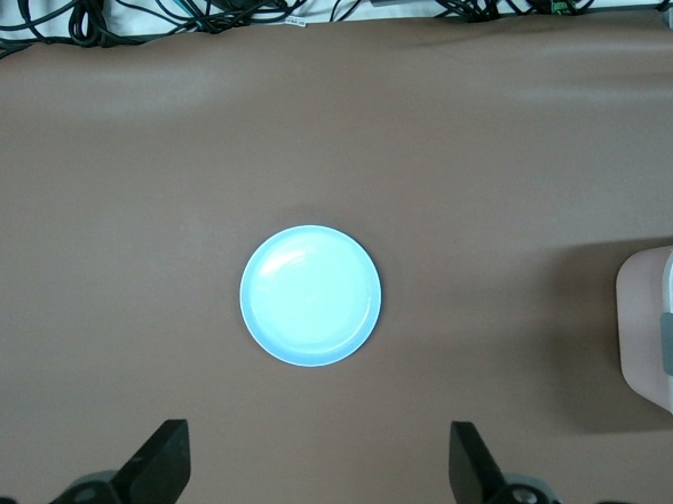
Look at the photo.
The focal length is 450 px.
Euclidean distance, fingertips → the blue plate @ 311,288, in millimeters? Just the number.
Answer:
432
